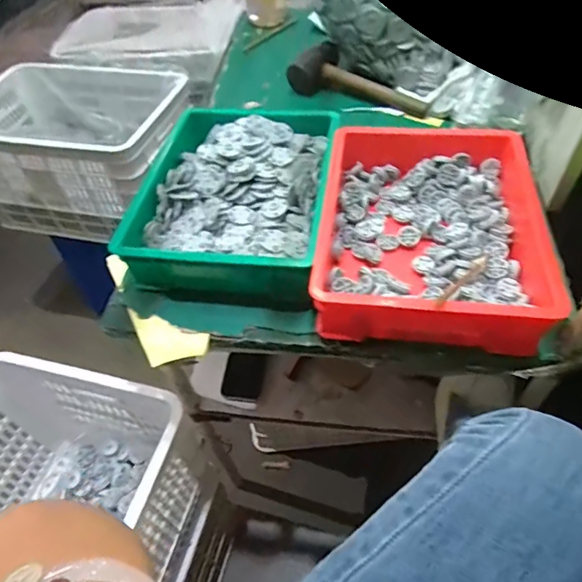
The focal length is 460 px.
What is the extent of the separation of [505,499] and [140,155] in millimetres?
1279

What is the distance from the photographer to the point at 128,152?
127.2 centimetres

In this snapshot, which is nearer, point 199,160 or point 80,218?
point 199,160

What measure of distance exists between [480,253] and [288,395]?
1.424 ft

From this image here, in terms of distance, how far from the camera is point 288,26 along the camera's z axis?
4.332 feet

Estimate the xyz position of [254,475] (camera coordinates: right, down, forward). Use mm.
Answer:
(-111, 566, 1395)

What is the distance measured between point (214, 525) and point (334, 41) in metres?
1.120

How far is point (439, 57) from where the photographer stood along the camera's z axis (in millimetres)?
980

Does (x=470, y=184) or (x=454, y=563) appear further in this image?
(x=470, y=184)

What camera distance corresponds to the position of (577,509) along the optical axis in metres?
0.292

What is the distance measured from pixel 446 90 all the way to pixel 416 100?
68 mm

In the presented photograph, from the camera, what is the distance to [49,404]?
961mm

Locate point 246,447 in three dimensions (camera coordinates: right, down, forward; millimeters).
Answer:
(-132, 469, 1366)

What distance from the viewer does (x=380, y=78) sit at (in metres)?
1.015

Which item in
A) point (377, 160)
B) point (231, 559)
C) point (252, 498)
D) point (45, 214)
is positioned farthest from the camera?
point (45, 214)

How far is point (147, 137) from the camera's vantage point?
131.3cm

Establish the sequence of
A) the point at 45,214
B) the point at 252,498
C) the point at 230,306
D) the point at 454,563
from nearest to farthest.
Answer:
1. the point at 454,563
2. the point at 230,306
3. the point at 252,498
4. the point at 45,214

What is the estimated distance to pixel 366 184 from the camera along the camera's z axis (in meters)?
0.773

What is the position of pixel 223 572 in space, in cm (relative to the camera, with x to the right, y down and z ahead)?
(-17.8, 74.0, 120.0)

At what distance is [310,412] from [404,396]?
18.4cm

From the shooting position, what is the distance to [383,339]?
0.590 m

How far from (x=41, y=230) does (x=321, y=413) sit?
135.8cm
